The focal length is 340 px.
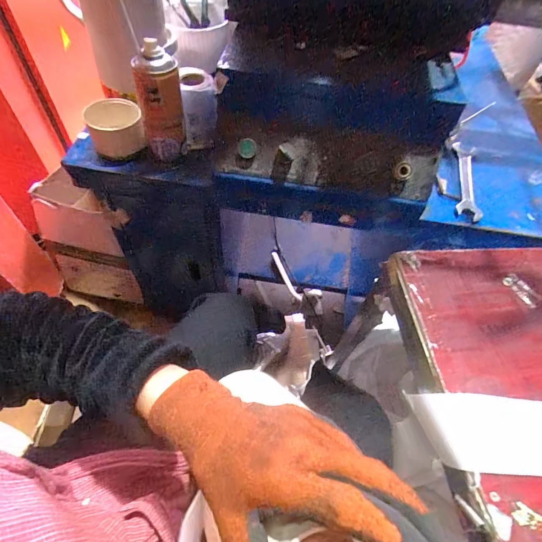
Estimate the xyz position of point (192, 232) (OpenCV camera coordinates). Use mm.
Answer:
(-161, -79, 706)

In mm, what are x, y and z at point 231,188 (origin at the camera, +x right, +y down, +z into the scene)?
(-66, -138, 571)

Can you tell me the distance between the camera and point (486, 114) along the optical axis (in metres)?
0.724

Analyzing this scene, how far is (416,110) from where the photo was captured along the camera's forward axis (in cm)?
47.6

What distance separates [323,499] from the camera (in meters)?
0.164

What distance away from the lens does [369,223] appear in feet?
1.911

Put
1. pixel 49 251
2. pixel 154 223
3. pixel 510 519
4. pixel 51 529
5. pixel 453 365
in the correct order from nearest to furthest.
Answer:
pixel 51 529, pixel 510 519, pixel 453 365, pixel 154 223, pixel 49 251

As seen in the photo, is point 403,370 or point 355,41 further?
point 403,370

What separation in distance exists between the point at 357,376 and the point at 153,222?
49.5 cm

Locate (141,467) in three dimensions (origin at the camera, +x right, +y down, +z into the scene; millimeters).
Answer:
(-146, 222, 387)

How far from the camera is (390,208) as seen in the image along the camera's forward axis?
21.68 inches

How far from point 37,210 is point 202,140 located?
48.6 centimetres

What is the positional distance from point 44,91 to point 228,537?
51.77 inches

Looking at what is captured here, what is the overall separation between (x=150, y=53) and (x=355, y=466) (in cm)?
52.6

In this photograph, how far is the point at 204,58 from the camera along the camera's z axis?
0.671 metres

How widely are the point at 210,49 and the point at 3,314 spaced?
61.1 centimetres

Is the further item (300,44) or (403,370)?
(403,370)

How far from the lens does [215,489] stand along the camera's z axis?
0.194 m

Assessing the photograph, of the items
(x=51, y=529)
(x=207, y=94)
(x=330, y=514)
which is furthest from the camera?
(x=207, y=94)

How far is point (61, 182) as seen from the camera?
88.6cm

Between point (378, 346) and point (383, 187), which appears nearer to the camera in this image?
point (383, 187)

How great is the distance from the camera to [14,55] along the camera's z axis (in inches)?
36.84

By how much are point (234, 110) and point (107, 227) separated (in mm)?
484
